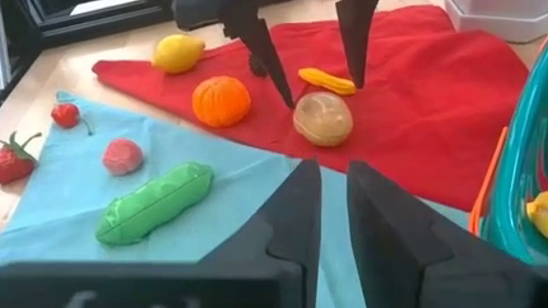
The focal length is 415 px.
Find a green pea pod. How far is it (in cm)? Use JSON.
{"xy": [154, 202], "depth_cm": 29.1}
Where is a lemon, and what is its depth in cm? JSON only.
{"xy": [179, 53], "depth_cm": 46.1}
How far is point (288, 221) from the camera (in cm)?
7.4
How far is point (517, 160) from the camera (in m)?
0.16
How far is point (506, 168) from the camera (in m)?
0.16
